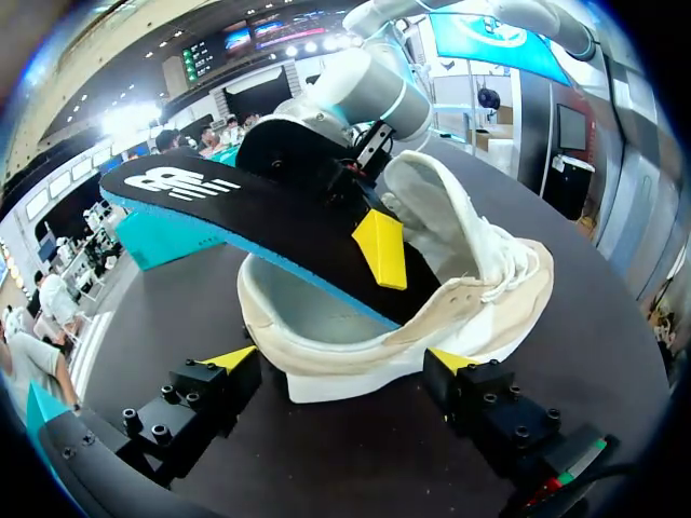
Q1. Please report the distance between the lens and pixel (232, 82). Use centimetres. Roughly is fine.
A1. I'd estimate 422 centimetres.

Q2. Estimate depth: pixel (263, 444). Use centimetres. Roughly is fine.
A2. About 14 centimetres.

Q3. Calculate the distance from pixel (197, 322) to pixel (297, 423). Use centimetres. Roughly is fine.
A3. Approximately 20 centimetres.

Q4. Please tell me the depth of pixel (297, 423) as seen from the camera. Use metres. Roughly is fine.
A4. That's 0.16 metres.

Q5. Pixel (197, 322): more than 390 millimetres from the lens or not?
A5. No

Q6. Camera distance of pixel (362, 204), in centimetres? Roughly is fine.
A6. It's about 14 centimetres away.

